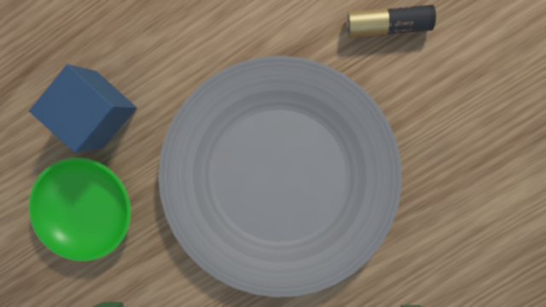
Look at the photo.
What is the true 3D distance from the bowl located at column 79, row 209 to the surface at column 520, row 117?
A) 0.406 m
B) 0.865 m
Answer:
A)
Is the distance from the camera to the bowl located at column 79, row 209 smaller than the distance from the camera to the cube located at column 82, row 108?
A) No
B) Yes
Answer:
A)
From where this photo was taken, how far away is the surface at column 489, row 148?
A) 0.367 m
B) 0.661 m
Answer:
A)
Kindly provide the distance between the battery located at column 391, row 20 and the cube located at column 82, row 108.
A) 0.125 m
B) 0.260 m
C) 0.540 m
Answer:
B)
